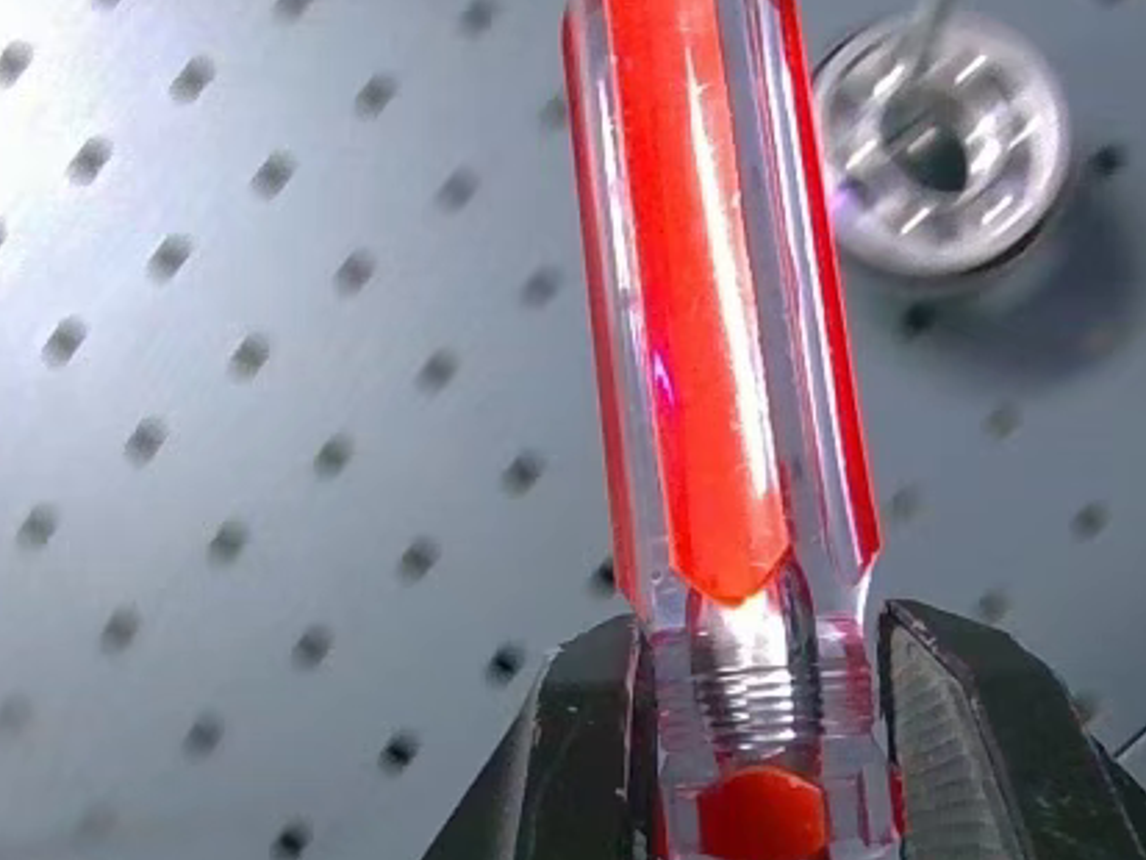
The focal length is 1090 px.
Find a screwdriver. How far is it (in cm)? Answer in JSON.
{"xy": [739, 486], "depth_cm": 10.1}
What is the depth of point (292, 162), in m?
0.197
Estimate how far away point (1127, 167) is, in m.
0.197
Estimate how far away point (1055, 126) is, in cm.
18.3
